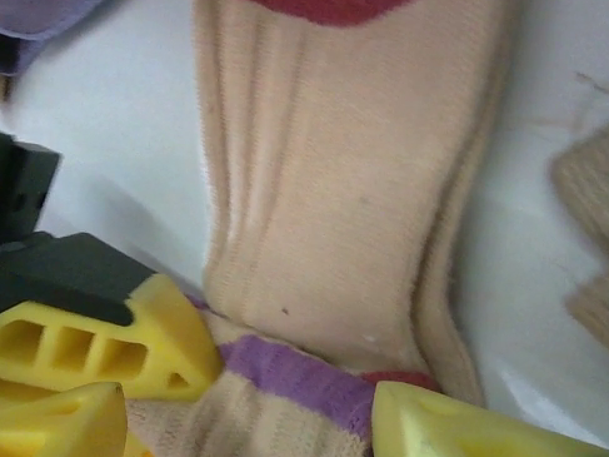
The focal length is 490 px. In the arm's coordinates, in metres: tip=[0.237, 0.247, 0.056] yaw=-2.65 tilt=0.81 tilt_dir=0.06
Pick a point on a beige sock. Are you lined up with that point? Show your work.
Beige sock: pixel (345, 180)
Going straight down, the gripper lands at: (331, 364)
Gap right in the picture ~ -0.003 m
Gap up in the picture ~ 0.043 m
Picture right, in the arm's axes = (cos(yaw), sin(yaw)) = (cos(-2.65), sin(-2.65)) = (-0.882, -0.472)
Picture up, in the arm's axes = (-sin(yaw), cos(yaw)) = (0.472, -0.882)
Move = gap right * picture right + gap up * picture up = -0.003 * (-0.882, -0.472) + 0.043 * (0.472, -0.882) = (0.023, -0.037) m
Target = tip + move = (0.237, 0.247) + (0.023, -0.037) = (0.260, 0.210) m
Distance to move = sqrt(0.023**2 + (-0.037)**2) = 0.044 m
Lined up (within 0.02 m)? 0.044 >= 0.02, so no
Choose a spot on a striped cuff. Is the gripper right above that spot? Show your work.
Striped cuff: pixel (290, 379)
Going straight down, the gripper lands at: (331, 364)
Gap right in the picture ~ -0.008 m
Gap up in the picture ~ -0.005 m
Picture right, in the arm's axes = (cos(yaw), sin(yaw)) = (cos(-2.65), sin(-2.65)) = (-0.882, -0.472)
Picture up, in the arm's axes = (-sin(yaw), cos(yaw)) = (0.472, -0.882)
Move = gap right * picture right + gap up * picture up = -0.008 * (-0.882, -0.472) + (-0.005) * (0.472, -0.882) = (0.005, 0.008) m
Target = tip + move = (0.237, 0.247) + (0.005, 0.008) = (0.242, 0.255) m
Distance to move = sqrt(0.005**2 + 0.008**2) = 0.009 m
Lined up (within 0.02 m)? 0.009 < 0.02, so yes
